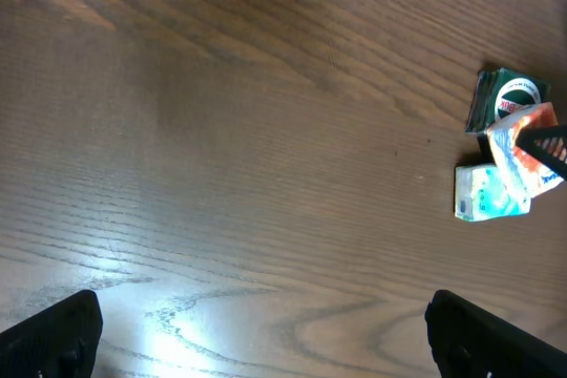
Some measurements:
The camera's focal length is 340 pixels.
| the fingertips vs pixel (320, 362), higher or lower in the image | Higher |
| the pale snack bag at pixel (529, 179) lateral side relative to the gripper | Right |
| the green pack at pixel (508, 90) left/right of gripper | Right |
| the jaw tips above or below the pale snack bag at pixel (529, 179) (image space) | Below |
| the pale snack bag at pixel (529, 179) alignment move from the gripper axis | Right 25.6 cm, then down 5.9 cm |
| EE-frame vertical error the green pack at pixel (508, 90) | Up 1.7 cm |
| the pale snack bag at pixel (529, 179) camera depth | 32.0 cm |
